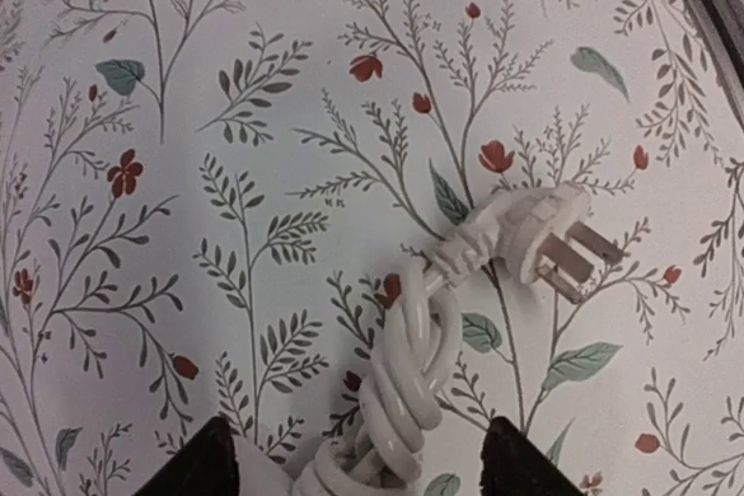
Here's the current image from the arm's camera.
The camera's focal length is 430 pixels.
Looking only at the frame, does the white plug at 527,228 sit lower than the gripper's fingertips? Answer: No.
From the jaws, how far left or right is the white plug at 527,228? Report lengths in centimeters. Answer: 4.7 cm to the right.
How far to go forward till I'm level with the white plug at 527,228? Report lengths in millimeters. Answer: 42 mm ahead.
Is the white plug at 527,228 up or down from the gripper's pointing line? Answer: Move the gripper up.
